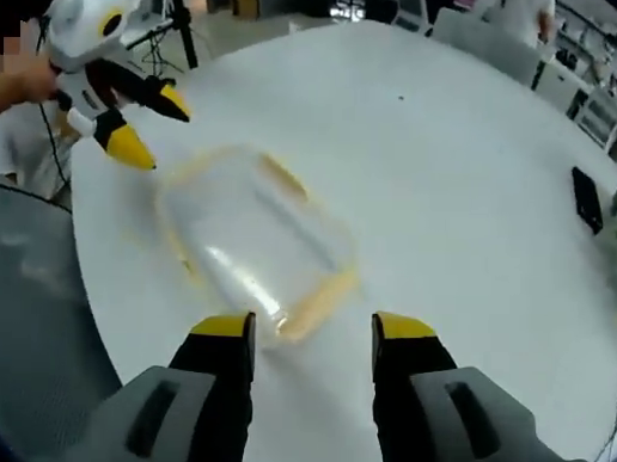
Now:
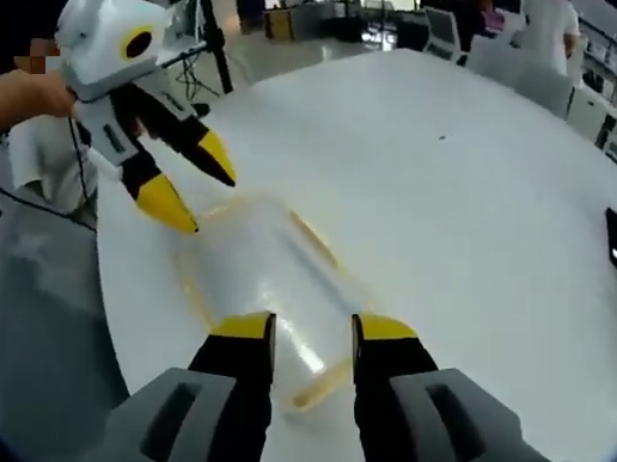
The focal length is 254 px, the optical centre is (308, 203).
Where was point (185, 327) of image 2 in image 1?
[165, 277]
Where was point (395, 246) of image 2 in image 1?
[358, 188]
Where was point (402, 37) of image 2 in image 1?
[370, 11]
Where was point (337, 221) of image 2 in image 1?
[303, 169]
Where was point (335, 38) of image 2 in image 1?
[302, 14]
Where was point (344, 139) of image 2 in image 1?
[309, 99]
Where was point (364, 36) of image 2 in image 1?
[332, 11]
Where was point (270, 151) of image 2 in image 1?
[239, 112]
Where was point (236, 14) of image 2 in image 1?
out of view
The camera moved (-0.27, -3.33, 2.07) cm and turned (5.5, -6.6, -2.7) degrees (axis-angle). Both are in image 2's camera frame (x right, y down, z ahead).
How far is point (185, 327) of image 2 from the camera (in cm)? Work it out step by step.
Match in image 1: (165, 277)
Lens distortion: too large to triangulate
Depth ≈ 21.8 cm
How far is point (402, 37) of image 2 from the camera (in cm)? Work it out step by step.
Match in image 1: (370, 11)
Lens distortion: too large to triangulate
Depth ≈ 333.3 cm
